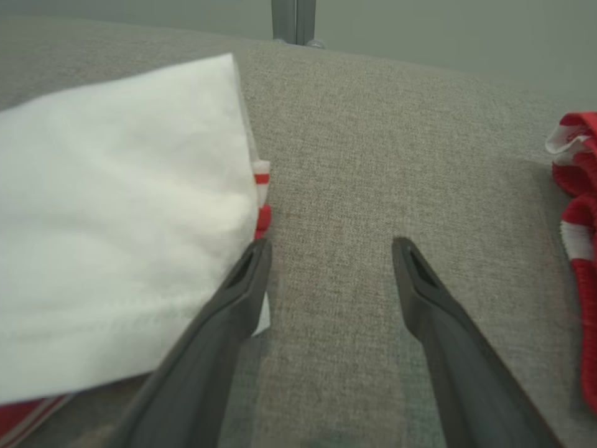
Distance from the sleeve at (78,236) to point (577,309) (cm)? The distance is about 16.6 cm.
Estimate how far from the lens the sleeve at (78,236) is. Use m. Close to 0.071 m.
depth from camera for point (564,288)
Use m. Roughly 0.115 m from the viewpoint.
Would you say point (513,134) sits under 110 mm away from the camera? nope
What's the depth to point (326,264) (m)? About 0.116 m.
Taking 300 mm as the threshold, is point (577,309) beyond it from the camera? nope
